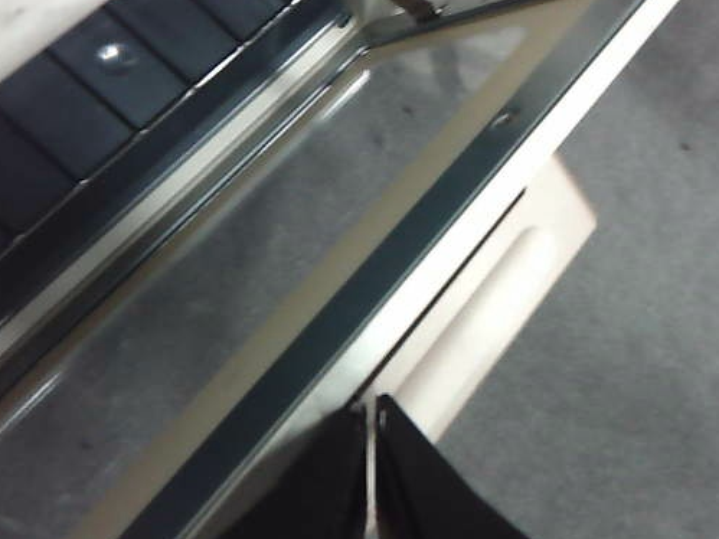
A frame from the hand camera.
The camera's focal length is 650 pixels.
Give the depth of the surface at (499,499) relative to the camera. approximately 11.8 in
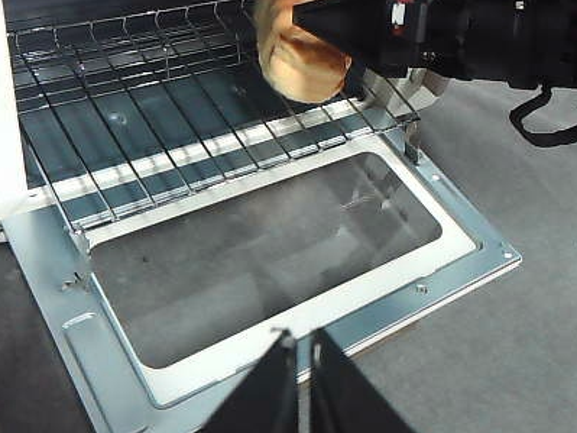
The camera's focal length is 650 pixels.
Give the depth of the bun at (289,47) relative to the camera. approximately 15.8 in
